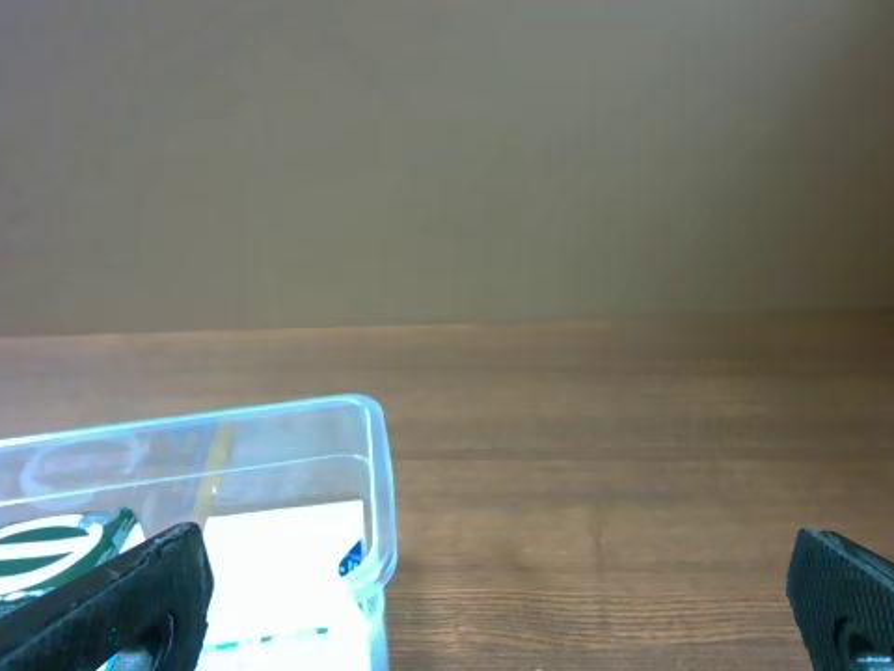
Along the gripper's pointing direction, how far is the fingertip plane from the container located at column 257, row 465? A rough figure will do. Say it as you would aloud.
Twenty centimetres

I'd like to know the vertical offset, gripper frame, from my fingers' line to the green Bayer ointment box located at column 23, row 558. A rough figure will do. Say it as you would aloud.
Down: thirteen centimetres

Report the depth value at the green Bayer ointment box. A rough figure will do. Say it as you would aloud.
Twenty-six centimetres

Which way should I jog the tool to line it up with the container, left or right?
Left

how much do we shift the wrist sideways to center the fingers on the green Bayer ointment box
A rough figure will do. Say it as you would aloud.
Left: twenty-two centimetres

